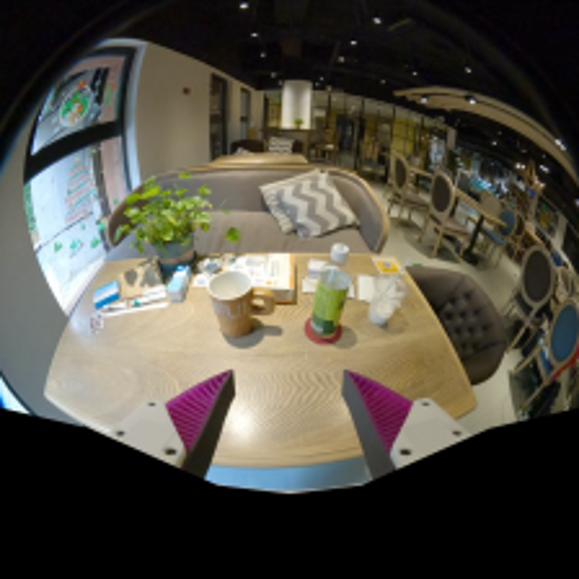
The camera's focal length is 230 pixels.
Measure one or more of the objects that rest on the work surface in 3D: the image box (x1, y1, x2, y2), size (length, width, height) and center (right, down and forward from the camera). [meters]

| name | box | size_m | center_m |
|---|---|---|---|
| brown mug | [207, 271, 277, 339] | [0.130, 0.090, 0.124] | [-0.103, 0.035, 0.475] |

